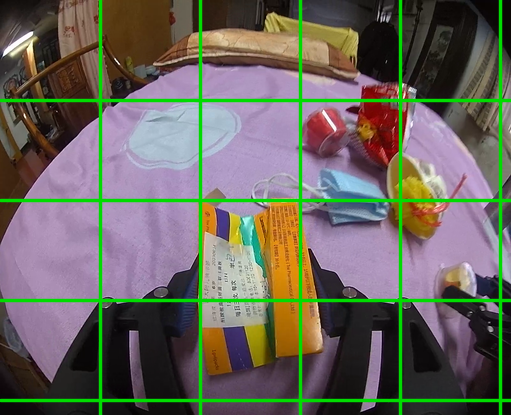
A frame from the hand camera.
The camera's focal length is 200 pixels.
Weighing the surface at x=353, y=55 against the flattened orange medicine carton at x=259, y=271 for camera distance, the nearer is the flattened orange medicine carton at x=259, y=271.
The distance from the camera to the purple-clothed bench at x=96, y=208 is 142 mm.
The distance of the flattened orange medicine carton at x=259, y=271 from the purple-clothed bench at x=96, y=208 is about 161 mm.
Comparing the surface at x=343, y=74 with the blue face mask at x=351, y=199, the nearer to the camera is the blue face mask at x=351, y=199.
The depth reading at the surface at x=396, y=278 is 128 mm.
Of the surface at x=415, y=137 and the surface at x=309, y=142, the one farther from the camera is the surface at x=415, y=137.
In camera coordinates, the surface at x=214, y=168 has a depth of 186 mm.
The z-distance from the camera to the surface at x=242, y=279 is 107 mm.
